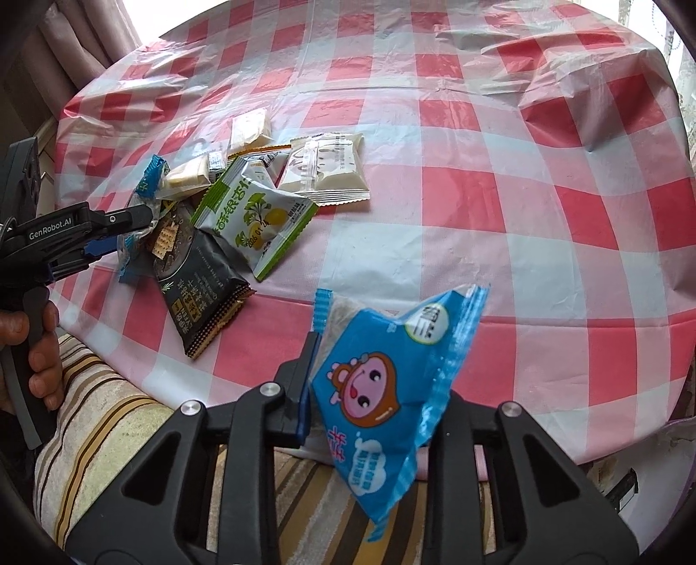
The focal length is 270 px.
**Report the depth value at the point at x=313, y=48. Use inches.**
11.5 in.

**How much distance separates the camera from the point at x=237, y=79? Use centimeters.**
32.0 cm.

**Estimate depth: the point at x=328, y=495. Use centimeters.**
8.5 cm.

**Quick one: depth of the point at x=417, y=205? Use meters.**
0.168 m.

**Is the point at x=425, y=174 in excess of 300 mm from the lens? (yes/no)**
No.

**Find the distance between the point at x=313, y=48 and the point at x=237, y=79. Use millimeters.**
133 mm.

